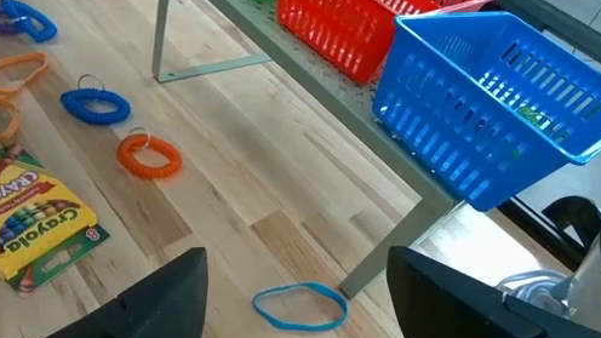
What is the camera-frame offset (left/right, up/down, forward/back) of the red basket @ (337, 10) relative to the orange coil @ (135, 141)? -> 16.9 cm right, 7.2 cm up and 10.6 cm back
Compared with 7 cm, is the orange coil narrower? -> yep
